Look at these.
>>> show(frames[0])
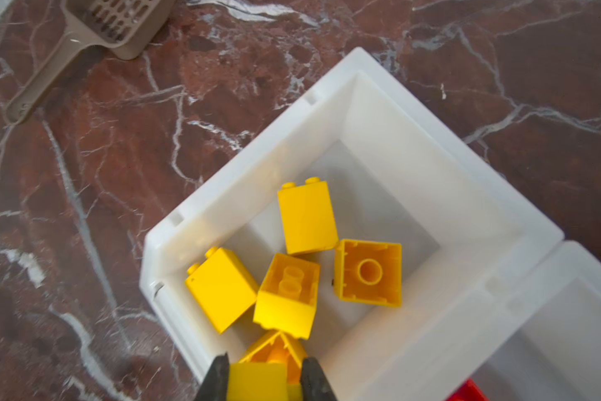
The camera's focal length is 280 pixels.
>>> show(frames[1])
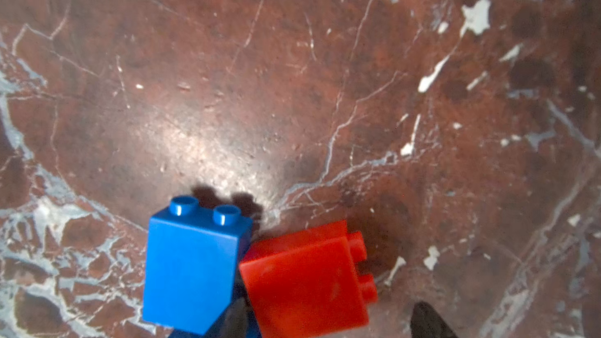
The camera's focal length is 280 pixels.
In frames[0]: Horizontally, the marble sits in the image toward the left.
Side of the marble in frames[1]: right.
